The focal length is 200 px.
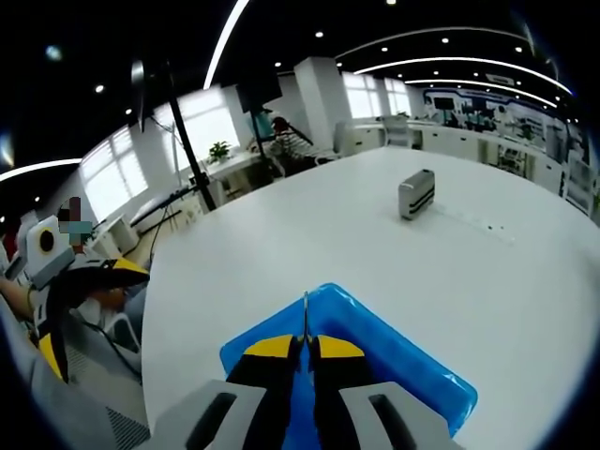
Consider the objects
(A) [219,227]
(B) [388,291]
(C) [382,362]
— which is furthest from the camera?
(A) [219,227]

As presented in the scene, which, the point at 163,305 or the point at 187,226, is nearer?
the point at 163,305

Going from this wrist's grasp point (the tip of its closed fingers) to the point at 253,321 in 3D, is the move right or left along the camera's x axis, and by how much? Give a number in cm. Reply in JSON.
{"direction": "left", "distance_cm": 6.3}

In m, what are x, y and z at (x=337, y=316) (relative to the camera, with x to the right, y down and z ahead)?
(0.034, 0.073, 0.180)

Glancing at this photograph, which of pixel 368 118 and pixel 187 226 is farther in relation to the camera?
pixel 368 118

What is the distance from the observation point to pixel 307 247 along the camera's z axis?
324 millimetres

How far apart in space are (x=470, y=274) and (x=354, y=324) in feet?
0.587

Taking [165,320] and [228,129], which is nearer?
[165,320]

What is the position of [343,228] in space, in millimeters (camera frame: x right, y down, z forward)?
(74, -23, 350)

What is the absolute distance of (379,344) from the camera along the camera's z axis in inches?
5.32

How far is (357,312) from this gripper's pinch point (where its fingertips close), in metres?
0.047

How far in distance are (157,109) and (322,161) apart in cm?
371.1

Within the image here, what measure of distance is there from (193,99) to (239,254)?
440.7 centimetres

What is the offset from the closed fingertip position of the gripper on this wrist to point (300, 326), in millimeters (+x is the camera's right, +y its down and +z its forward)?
(-6, 17, 46)

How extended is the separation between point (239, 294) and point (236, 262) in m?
0.084

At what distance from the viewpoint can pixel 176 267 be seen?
37.3 cm

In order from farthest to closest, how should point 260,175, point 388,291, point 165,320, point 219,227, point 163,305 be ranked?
point 260,175, point 219,227, point 163,305, point 165,320, point 388,291

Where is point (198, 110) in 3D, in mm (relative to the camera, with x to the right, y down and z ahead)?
(-2138, -2699, 3002)

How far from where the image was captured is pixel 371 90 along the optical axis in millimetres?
4191

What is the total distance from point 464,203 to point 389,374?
392 mm

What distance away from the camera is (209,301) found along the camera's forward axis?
0.871 feet

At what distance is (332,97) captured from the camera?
10.264 feet

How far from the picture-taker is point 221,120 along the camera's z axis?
335.0 cm

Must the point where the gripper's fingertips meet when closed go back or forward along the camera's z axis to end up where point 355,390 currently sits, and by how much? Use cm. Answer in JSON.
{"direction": "back", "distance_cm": 7.5}

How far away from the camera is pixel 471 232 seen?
248 millimetres

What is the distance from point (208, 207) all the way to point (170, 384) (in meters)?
0.741

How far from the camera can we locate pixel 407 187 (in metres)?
0.291
